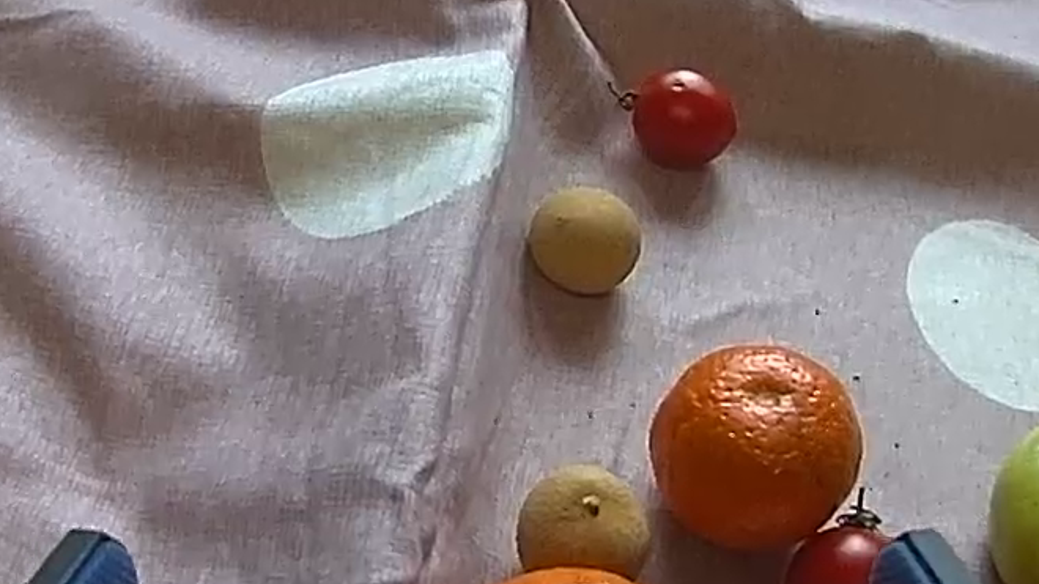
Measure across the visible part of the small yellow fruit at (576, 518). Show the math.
Actual size ≈ 2.5 cm
Endpoints: (519, 515), (649, 523)
Apparent size = √((649 − 519)² + (523 − 515)²) = 130 px
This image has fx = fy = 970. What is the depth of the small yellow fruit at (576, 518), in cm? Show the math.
Distance = focal length × actual size / apparent size = 970 × 2.5 / 130 = 18.7 cm
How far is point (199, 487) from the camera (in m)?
0.18
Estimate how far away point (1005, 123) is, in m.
0.29
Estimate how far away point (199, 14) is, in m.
0.29
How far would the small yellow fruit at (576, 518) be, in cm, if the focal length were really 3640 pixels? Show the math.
Distance = focal length × actual size / apparent size = 3640 × 2.5 / 130 = 70.0 cm
